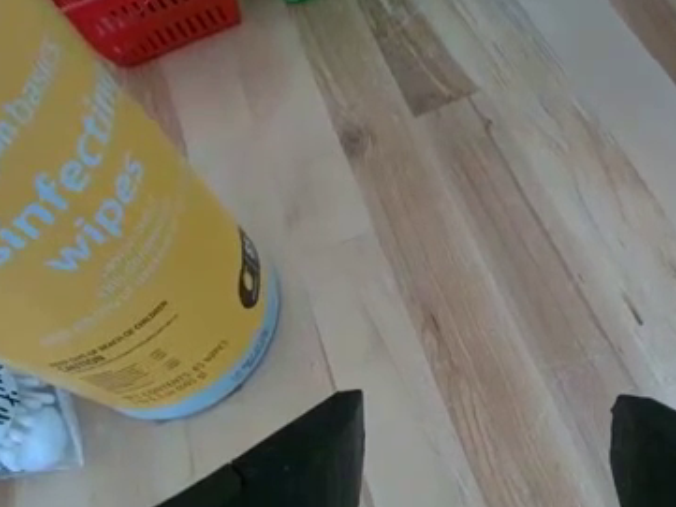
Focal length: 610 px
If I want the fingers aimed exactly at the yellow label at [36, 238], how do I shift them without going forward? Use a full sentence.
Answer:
The gripper is lined up with the yellow label once it moves 0.123 m left and 0.014 m up.
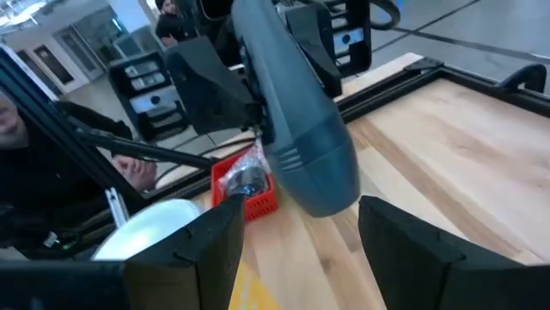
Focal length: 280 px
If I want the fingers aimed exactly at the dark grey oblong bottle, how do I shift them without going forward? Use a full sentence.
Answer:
The gripper is lined up with the dark grey oblong bottle once it moves 0.003 m right and 0.018 m up.
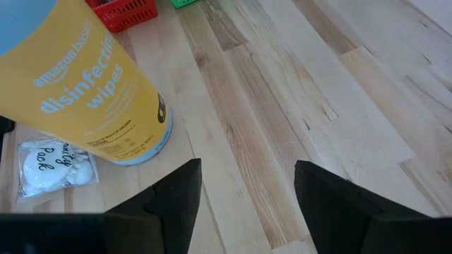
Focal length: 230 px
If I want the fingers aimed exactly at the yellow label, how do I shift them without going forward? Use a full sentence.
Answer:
The gripper is lined up with the yellow label once it moves 0.119 m left and 0.021 m up.
